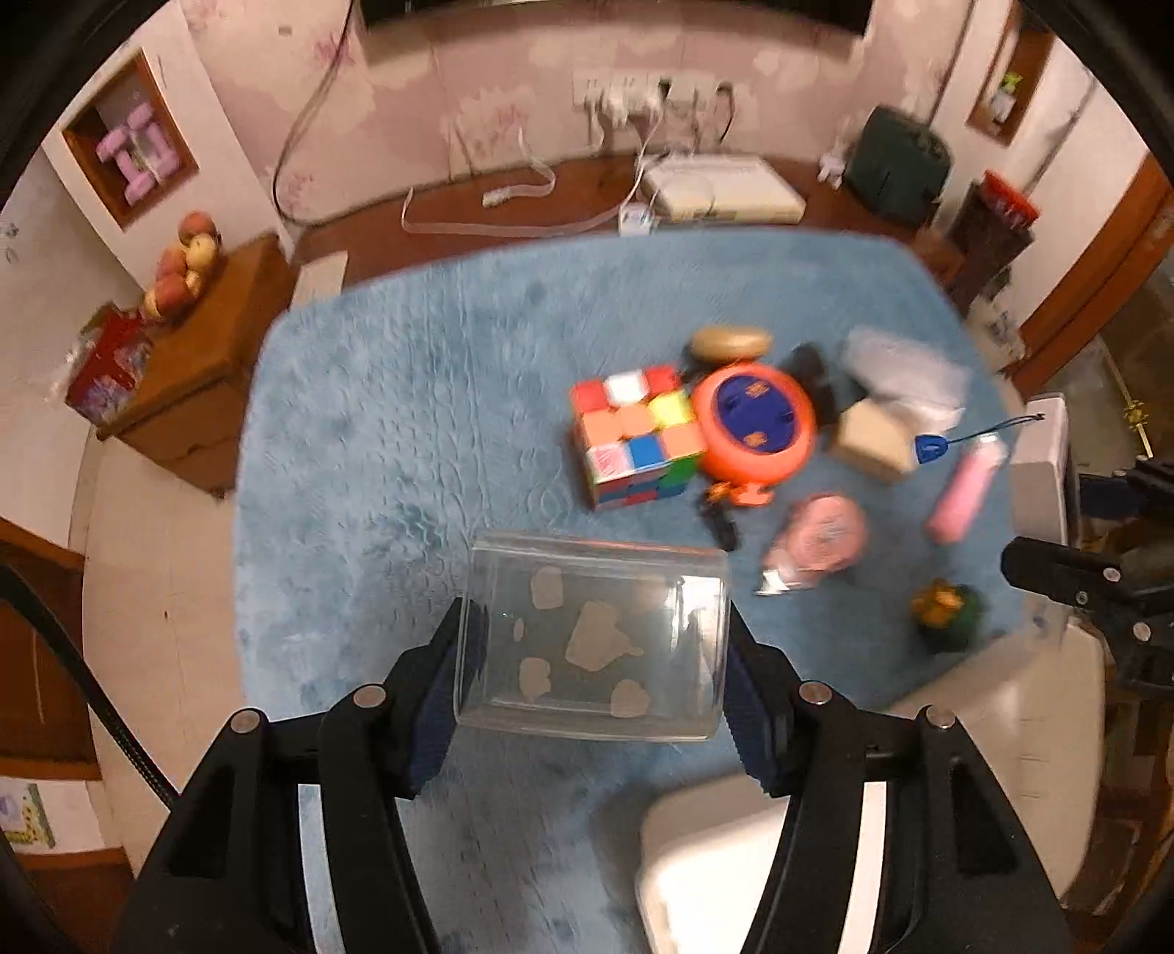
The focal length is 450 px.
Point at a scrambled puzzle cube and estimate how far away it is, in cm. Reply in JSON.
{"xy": [637, 435], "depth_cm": 22.6}
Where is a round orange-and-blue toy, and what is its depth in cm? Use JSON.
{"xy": [756, 419], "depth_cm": 25.0}
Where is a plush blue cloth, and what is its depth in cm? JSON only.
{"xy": [409, 415], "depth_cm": 29.3}
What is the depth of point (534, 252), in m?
0.343
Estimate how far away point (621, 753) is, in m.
0.220
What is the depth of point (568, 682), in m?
0.099
